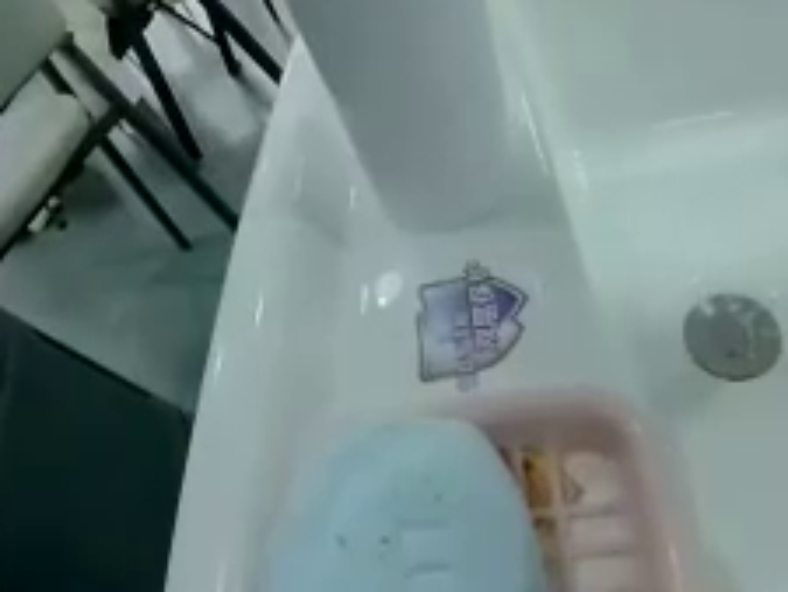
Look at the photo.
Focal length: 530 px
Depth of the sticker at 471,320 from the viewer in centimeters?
16.0 cm
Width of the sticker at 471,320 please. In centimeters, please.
3.2 cm
